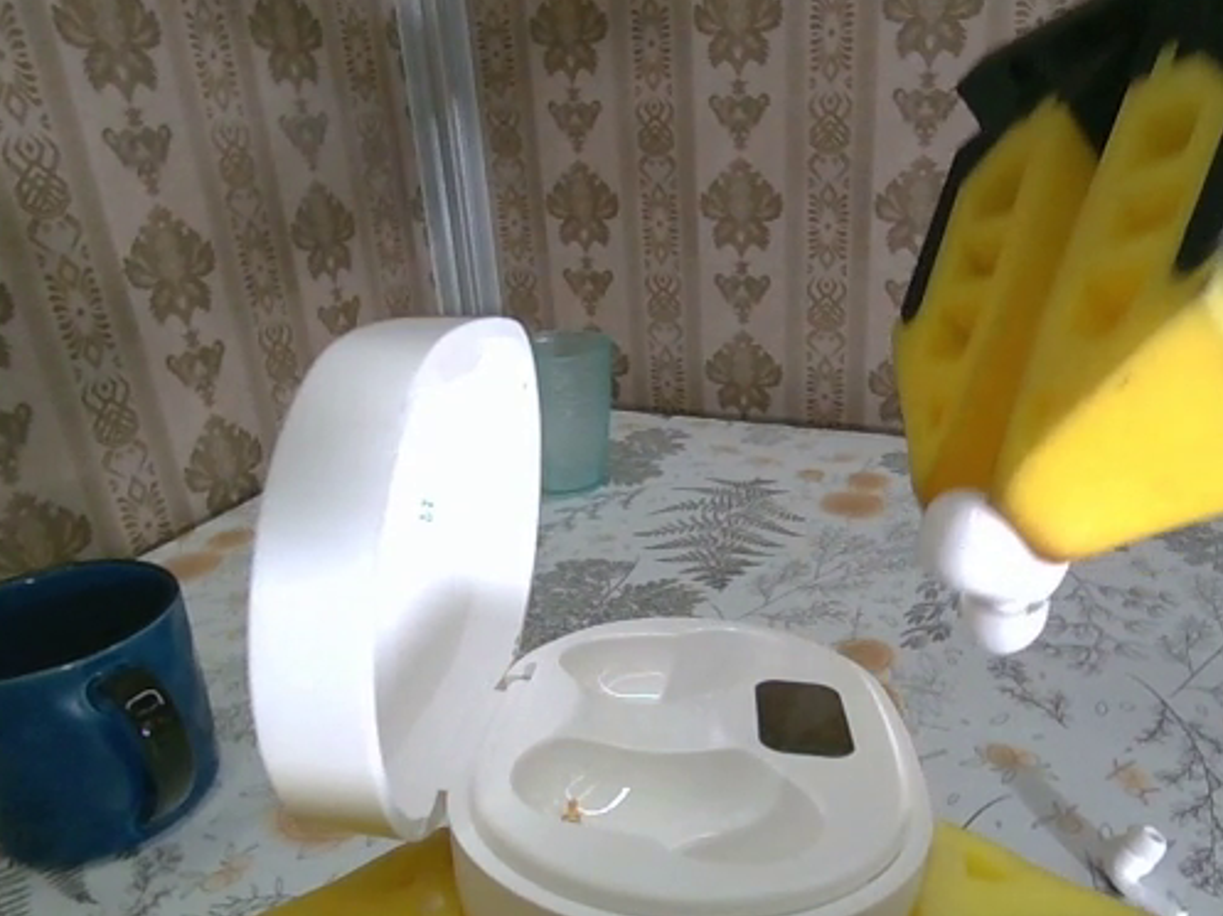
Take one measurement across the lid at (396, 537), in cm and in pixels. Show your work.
Physical span ≈ 4.1 cm
Opposite edges: (355, 828), (428, 318)
Span in pixels = √((428 - 355)² + (828 - 318)²) = 515 px
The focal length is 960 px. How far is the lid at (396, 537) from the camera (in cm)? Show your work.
Depth = focal length · physical span / span in pixels = 960 · 4.1 / 515 = 7.6 cm
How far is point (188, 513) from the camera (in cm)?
63.9
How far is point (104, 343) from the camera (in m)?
0.57
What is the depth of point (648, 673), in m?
0.09
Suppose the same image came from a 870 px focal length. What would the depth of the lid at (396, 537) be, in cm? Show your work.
Depth = focal length · physical span / span in pixels = 870 · 4.1 / 515 = 6.9 cm
